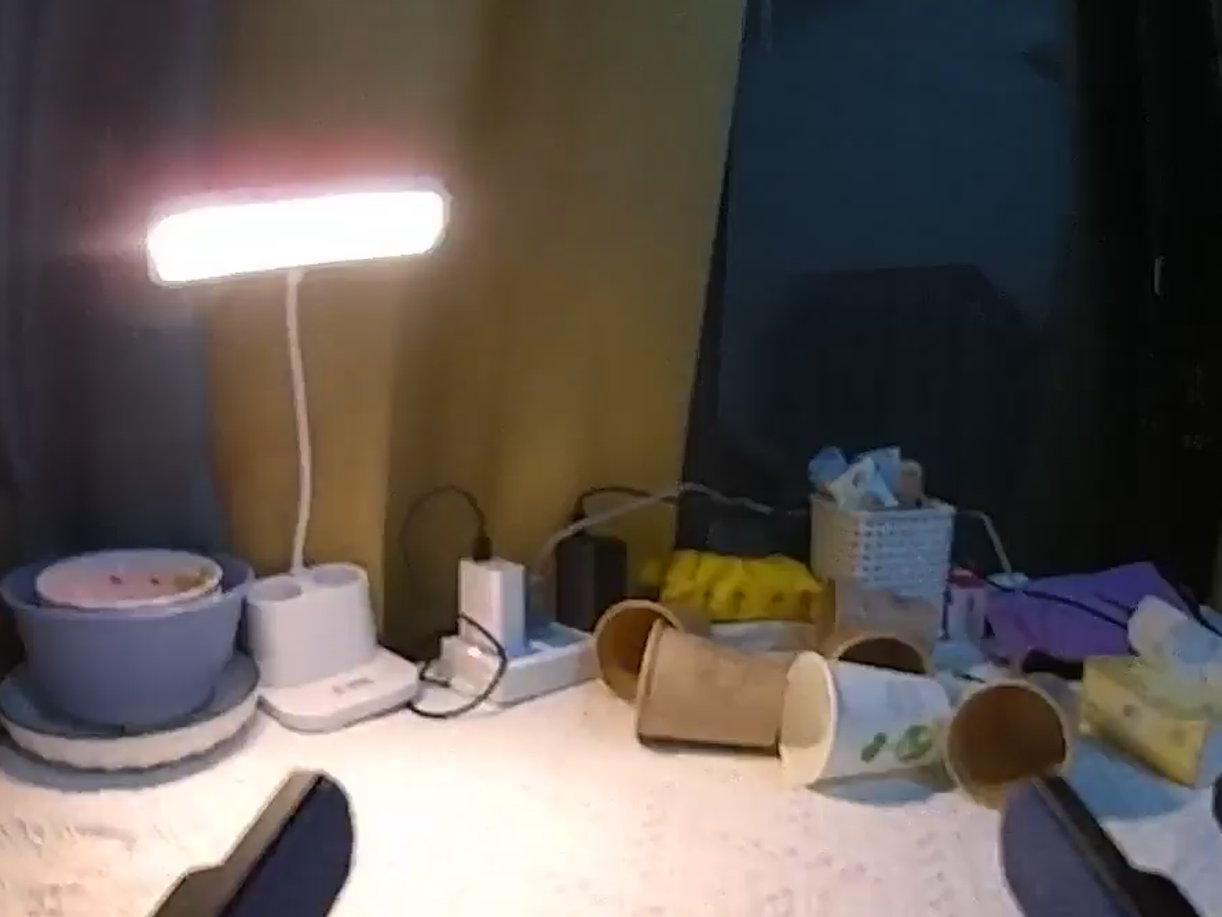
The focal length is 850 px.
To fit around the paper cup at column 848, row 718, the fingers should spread 6.1 cm.
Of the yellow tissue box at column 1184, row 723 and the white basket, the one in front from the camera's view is the yellow tissue box.
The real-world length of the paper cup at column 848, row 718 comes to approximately 9.3 cm.
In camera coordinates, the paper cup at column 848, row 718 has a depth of 43.2 cm.
